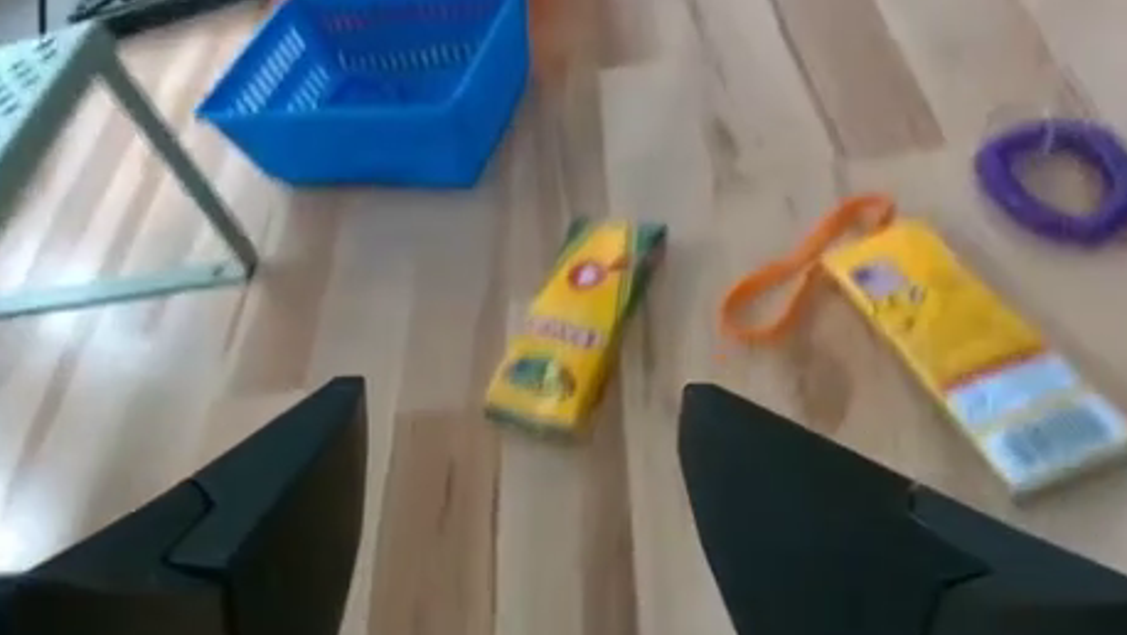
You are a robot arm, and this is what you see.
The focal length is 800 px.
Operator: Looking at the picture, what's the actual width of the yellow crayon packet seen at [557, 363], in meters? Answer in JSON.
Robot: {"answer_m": 0.037}
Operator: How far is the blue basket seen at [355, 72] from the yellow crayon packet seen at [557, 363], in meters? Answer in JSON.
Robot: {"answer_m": 0.263}
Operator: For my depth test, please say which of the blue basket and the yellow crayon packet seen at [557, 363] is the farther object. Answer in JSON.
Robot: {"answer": "blue basket"}
